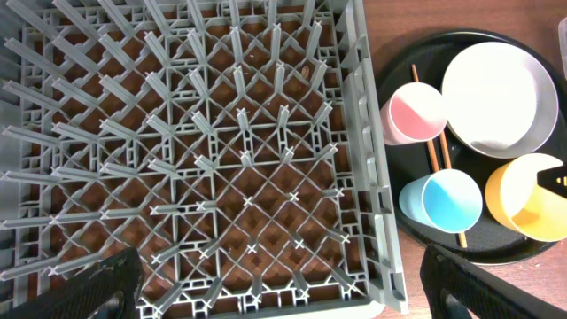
What forward distance along the approach axis separates the fingertips from the large grey lattice rack seen at 363,133?
Answer: 28.2 centimeters
Which way should I jog the tool to line it up with the large grey lattice rack seen at 363,133, left or right?
Answer: Right
